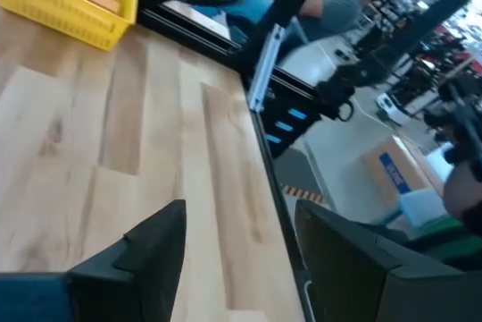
sideways alignment to the yellow bin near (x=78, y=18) (cm; count right as positive):
-18
forward gap from the jaw tips along the gripper's pointing direction to the yellow bin (cm):
28
